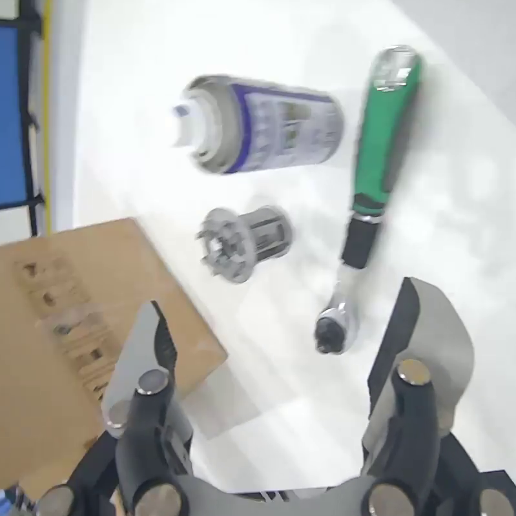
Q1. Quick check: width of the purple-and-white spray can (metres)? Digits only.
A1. 0.04

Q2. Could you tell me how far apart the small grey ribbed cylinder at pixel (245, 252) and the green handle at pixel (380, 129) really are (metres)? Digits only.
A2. 0.12

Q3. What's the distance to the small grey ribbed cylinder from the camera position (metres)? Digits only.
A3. 0.23

